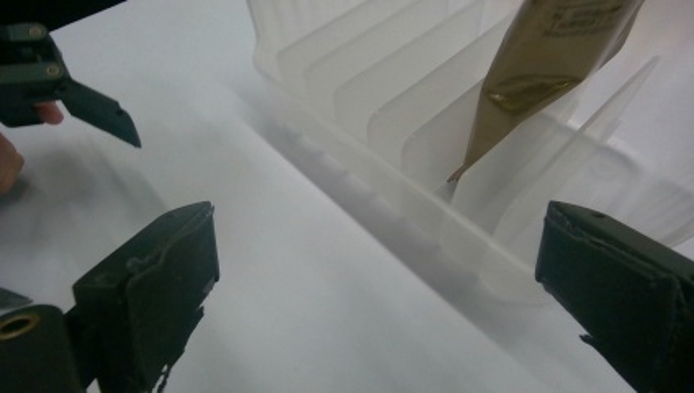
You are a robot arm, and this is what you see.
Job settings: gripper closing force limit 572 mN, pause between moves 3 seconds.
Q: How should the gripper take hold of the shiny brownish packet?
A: Pinch it gently by its flat sides and lift it straight up out of the slot.
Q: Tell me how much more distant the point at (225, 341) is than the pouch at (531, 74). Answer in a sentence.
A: The front-to-back separation from the pouch at (531, 74) back to the point at (225, 341) is 0.048 meters.
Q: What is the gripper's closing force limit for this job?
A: 572 mN
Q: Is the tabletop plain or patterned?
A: Plain
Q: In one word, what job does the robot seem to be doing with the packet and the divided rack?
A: Sorting
